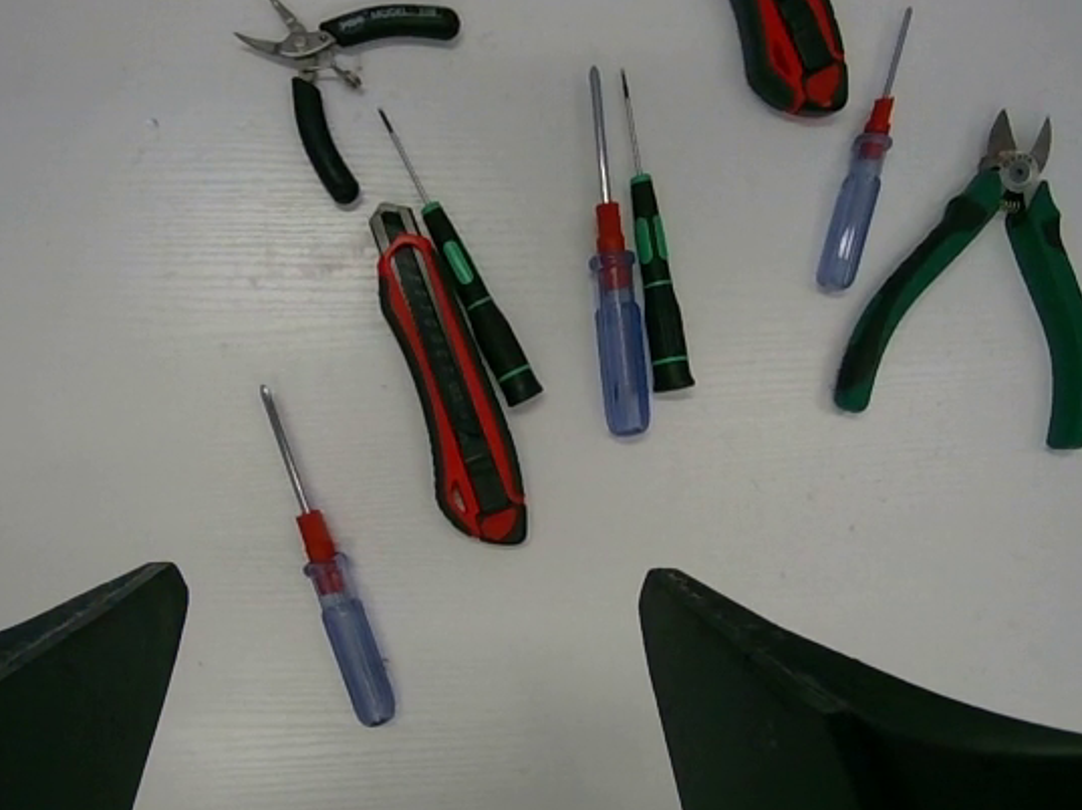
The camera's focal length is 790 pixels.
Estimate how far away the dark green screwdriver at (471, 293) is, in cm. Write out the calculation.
True size ~ 13.1 cm
Endpoints: (393, 144), (527, 399)
Size in pixels = sqrt((527 - 393)**2 + (399 - 144)**2) = 288 px
Depth = focal length * true size / size in pixels = 790 * 13.1 / 288 = 35.9 cm
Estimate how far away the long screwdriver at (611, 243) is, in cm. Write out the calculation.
True size ~ 16.7 cm
Endpoints: (595, 67), (630, 436)
Size in pixels = sqrt((630 - 595)**2 + (436 - 67)**2) = 371 px
Depth = focal length * true size / size in pixels = 790 * 16.7 / 371 = 35.6 cm
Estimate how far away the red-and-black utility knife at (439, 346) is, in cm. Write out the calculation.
True size ~ 15.5 cm
Endpoints: (399, 206), (495, 543)
Size in pixels = sqrt((495 - 399)**2 + (543 - 206)**2) = 350 px
Depth = focal length * true size / size in pixels = 790 * 15.5 / 350 = 35.0 cm
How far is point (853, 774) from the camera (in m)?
0.074
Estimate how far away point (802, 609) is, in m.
0.372
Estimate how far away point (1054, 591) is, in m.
0.372
